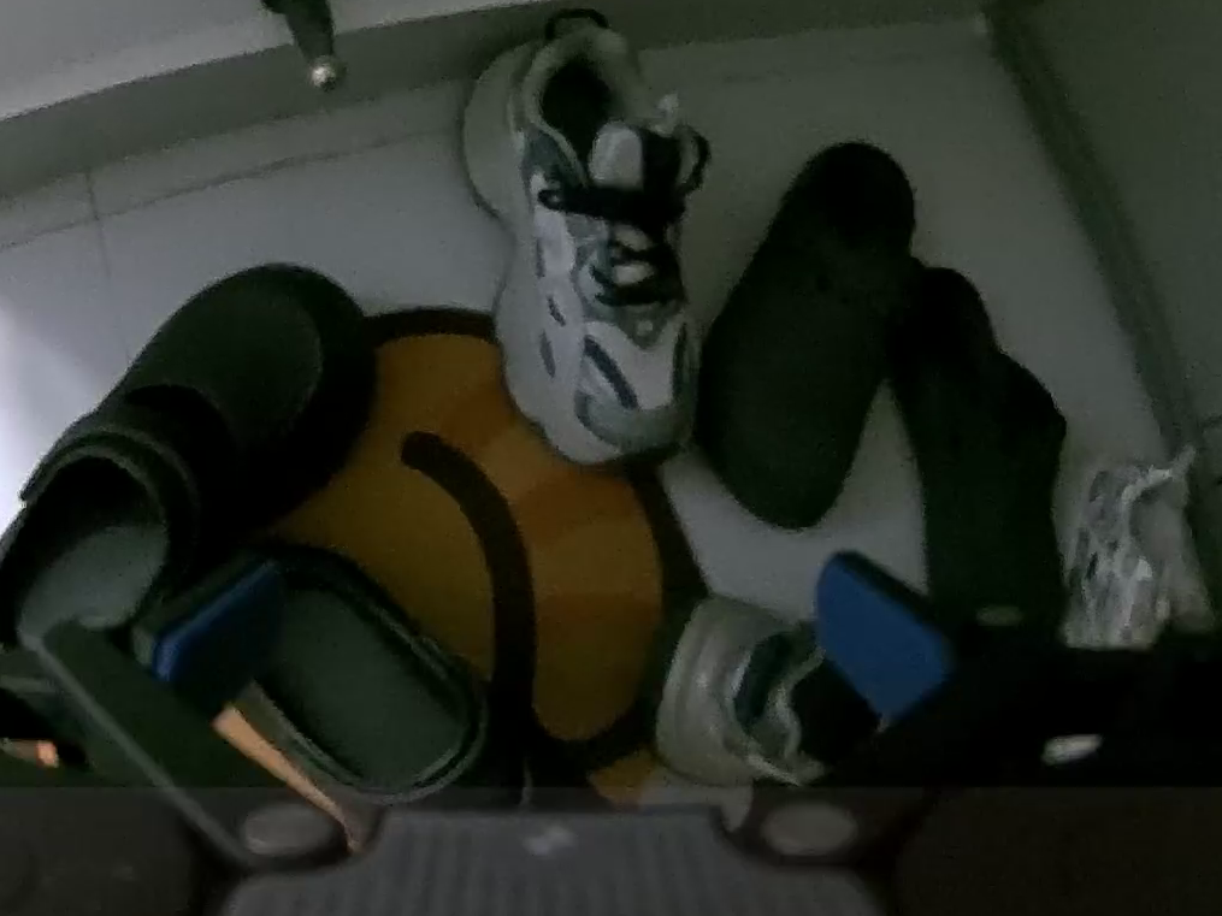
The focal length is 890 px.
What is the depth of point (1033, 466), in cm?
54.0
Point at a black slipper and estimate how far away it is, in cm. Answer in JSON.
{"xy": [793, 350], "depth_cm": 52.0}
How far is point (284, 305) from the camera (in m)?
0.42
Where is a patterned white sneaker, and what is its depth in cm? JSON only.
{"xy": [586, 166], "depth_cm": 43.5}
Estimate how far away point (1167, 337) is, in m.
0.68
